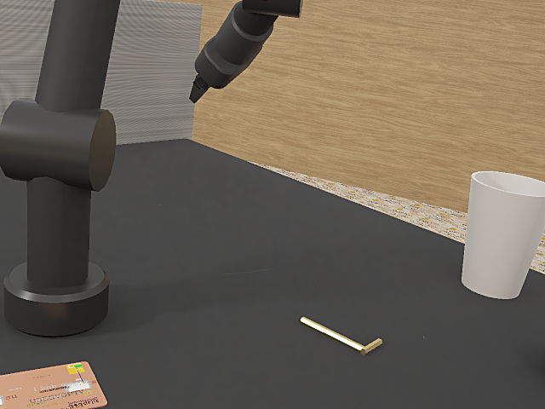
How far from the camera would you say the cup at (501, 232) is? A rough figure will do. 25 inches
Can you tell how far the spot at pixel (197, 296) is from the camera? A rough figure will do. 23 inches
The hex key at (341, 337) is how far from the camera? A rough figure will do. 21 inches
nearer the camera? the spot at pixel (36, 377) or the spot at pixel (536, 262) the spot at pixel (36, 377)
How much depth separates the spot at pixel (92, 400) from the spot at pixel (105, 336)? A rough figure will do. 3 inches
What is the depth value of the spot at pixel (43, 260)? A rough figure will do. 19 inches
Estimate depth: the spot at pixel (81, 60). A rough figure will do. 19 inches
